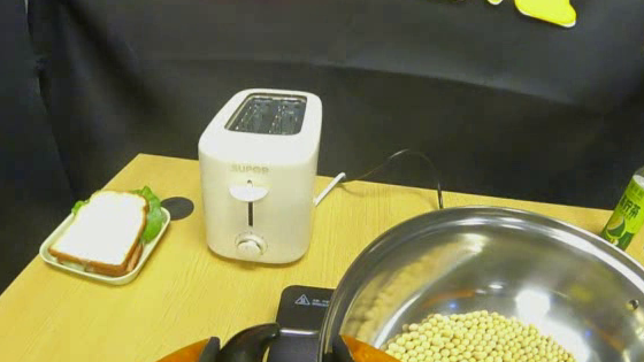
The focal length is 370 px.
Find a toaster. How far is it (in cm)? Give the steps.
Location: (259, 172)
Edge pixels: (200, 169), (315, 181)
Size in pixels = √((315 − 200)² + (181 − 169)²) = 116 px
Physical size ≈ 11.2 cm
Distance = focal length × physical size / size in pixels = 370 × 11.2 / 116 = 35.7 cm
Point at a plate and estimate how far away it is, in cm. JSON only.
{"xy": [121, 279], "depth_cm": 34.6}
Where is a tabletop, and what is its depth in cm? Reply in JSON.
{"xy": [60, 329], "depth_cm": 29.1}
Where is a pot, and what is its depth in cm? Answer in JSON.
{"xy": [508, 318], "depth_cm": 21.8}
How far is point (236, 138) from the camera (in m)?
0.345
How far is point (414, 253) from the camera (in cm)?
21.8
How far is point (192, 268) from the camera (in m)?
0.388
